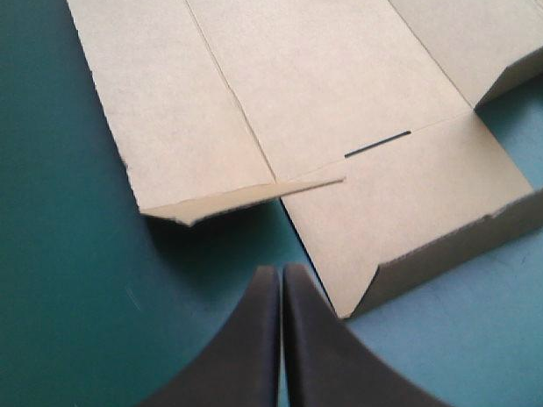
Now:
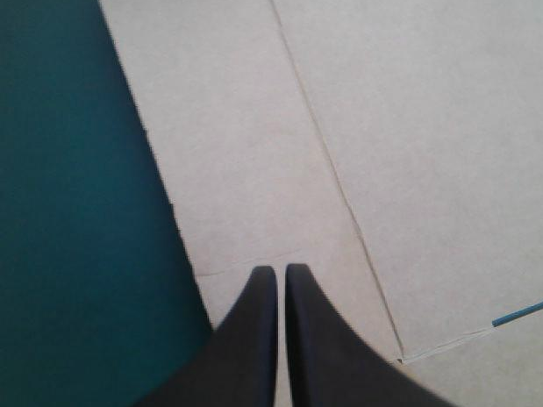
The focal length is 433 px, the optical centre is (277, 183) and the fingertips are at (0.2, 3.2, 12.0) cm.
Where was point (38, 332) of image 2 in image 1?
out of view
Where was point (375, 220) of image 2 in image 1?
[251, 97]
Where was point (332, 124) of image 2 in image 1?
[219, 42]
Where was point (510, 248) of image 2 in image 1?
[354, 109]
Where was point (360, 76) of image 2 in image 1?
[239, 15]
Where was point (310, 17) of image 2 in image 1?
out of view
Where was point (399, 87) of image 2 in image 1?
[266, 20]
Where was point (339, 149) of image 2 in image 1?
[224, 56]
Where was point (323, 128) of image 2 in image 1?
[211, 44]
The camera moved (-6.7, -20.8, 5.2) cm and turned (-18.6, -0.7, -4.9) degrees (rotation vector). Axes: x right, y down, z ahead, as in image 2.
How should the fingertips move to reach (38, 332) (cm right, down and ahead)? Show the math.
Same point in image 1: out of view, so can't triangulate
Depth by eye ≈ 24.8 cm
Right of the camera ≈ -13.5 cm
Down from the camera ≈ 8.5 cm
Offset = (right, down, depth) - fingertips = (-13.5, 8.5, 24.8) - (0.2, 3.2, 12.0) = (-13.7, 5.3, 12.8) cm
Between the fingers? no
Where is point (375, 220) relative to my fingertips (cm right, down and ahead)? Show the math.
Same point in image 1: (251, 97)
Lens distortion: small
Corrected for the turn = (251, 97) rotated by (18.6, 0.7, 4.9) degrees = (268, -67)
Shift in y = -67 - 220 = -287 px
Pixels from centre = -67 - 183 = -250 px
Depth = (focal length × move down - pixels from centre × move ahead) / shift = (433 × (-20.8) - (-250) × 5.2) / (-287) = (-9006.4 - (-1300)) / (-287) = -7706.4 / (-287) = 26.9 cm
Right of the camera = (x - centre x) × depth / focal length = (375 - 277) × 26.9 / 433 = 6.1 cm
Down from the camera = (y - centre y) × depth / focal length = (220 - 183) × 26.9 / 433 = 2.3 cm
Offset = (right, down, depth) - fingertips = (6.1, 2.3, 26.9) - (0.2, 3.2, 12.0) = (5.9, -0.9, 14.9) cm
Between the fingers? no
